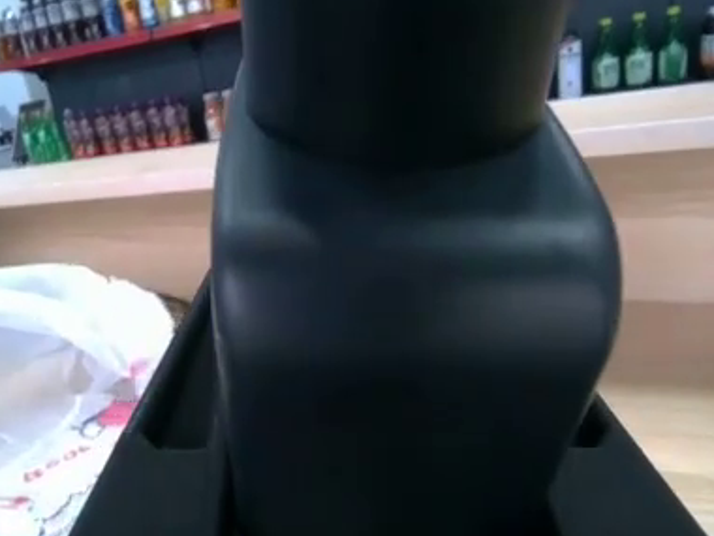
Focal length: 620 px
- What is the range offset of the surface at x=113, y=55 behind the surface at x=367, y=271? Tell me briefly.
- 2.236 m farther.
- What is the range offset of the surface at x=94, y=19 behind the surface at x=713, y=200? Tell me briefly.
- 1.726 m farther.
- What is the range offset of the surface at x=698, y=305 behind the surface at x=701, y=369? Tell me briefly.
- 0.072 m farther.
